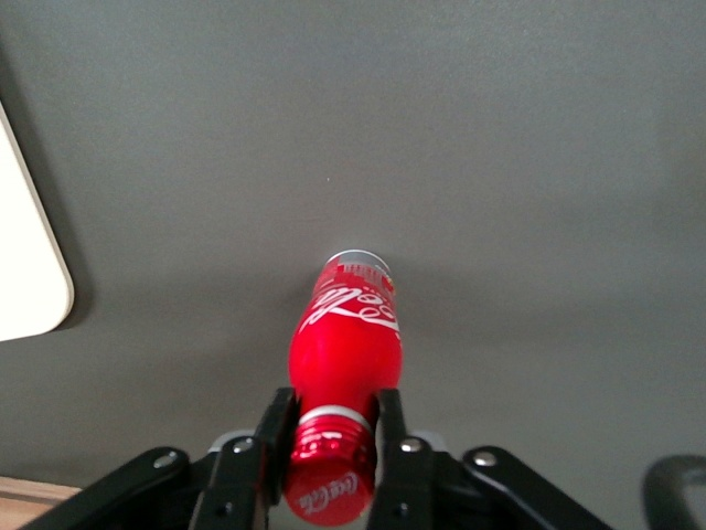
Prompt: Let me know the depth of the surface at (655,445). (in millimetres) Leave out the unit.
Response: 323

Prompt: Work out which of the surface at (74,118) and the surface at (353,335) is closer to the camera.
Response: surface at (353,335)

Prompt: Which of these is closer to the viewer: the surface at (152,499) or the surface at (211,195)?
Response: surface at (152,499)

Prompt: Let me check the distance from the surface at (152,499) to the surface at (211,195). (in millimetres) Leave out the unit.
Response: 211

Prompt: distance from camera to the surface at (524,177) in millimetres? Leave out the unit.
Response: 274

Prompt: Along the viewing direction, how far away is the surface at (438,244) in millimetres? Leave out the unit.
Response: 285

Prompt: How far is the surface at (438,244) to the surface at (74,118) in millimetres? Leave out the unit.
Response: 246

